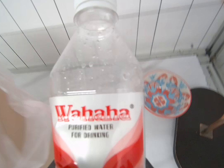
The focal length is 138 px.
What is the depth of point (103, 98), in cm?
6.5
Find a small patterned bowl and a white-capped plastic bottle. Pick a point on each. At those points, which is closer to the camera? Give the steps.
Small patterned bowl: pixel (165, 93), depth: about 39.3 cm
White-capped plastic bottle: pixel (98, 113), depth: about 6.4 cm
Depths: 6.4 < 39.3
Closer to the camera: white-capped plastic bottle
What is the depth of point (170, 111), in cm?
35.0
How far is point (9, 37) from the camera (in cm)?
42.5
